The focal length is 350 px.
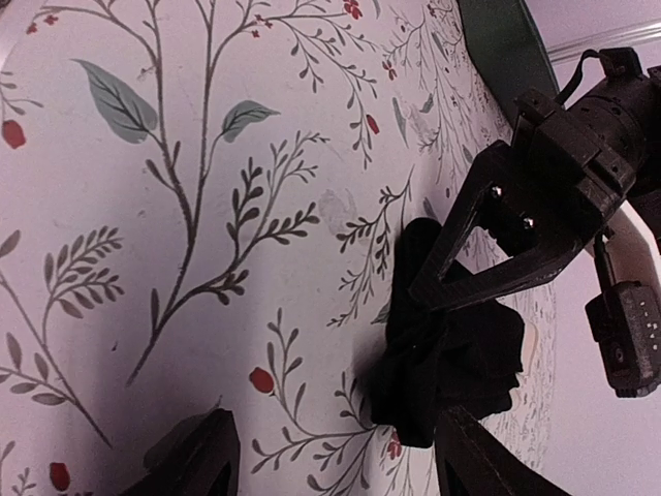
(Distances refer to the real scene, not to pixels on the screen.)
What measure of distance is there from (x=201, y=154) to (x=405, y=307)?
0.11m

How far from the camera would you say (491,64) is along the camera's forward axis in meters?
0.34

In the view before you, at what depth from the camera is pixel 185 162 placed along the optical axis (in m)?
0.10

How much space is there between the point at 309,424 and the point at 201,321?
0.06 m

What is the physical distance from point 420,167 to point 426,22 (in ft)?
0.55

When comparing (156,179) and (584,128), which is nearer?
(156,179)

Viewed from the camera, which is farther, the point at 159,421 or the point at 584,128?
the point at 584,128

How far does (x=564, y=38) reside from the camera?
55.9cm

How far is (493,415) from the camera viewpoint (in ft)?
0.85

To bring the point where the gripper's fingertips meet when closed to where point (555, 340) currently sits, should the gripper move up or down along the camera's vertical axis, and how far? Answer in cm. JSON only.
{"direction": "down", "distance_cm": 11.6}

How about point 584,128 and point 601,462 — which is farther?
point 601,462

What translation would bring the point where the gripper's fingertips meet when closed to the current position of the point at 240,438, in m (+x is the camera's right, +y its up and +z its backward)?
(-0.031, -0.009, -0.005)

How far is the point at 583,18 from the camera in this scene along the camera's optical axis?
489mm

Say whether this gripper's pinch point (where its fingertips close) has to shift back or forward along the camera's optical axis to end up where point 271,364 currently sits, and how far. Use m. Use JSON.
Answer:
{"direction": "forward", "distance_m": 0.018}

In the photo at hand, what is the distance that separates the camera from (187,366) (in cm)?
9.1

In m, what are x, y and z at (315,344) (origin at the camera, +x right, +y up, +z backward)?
(-0.006, -0.037, -0.127)

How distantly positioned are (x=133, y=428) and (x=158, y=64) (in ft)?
0.35

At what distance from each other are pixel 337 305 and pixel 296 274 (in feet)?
0.08

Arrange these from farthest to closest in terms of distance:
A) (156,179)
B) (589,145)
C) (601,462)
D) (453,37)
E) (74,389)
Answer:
(601,462)
(453,37)
(589,145)
(156,179)
(74,389)

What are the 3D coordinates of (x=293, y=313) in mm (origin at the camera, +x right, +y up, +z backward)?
(-14, -24, -122)

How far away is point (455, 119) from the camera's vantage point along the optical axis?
0.27m

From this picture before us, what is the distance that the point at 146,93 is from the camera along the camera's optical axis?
90 mm

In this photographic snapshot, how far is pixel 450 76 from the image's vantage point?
0.28 meters

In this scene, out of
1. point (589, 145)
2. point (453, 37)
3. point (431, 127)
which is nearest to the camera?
point (589, 145)

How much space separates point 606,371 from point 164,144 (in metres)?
0.22

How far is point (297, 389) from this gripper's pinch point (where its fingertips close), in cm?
2.8

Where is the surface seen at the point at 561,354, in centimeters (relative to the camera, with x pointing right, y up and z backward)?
(40.6, -19.4, -51.2)
